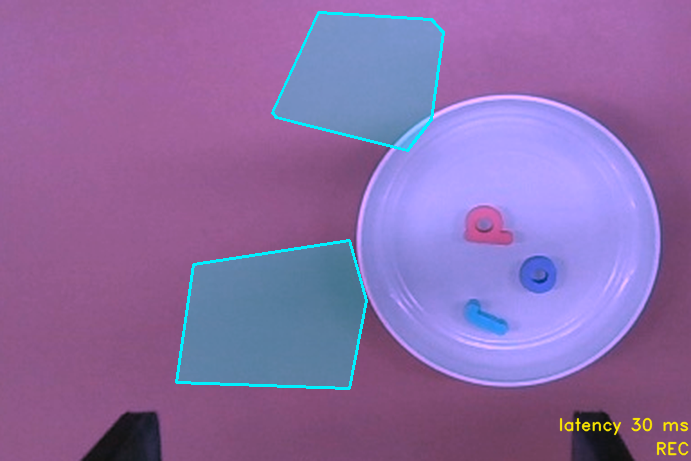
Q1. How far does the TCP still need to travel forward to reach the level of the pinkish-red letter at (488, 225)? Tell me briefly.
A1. 12.3 inches ahead.

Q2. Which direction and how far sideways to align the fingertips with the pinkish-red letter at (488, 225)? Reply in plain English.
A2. 2.4 inches right to line up with the pinkish-red letter at (488, 225).

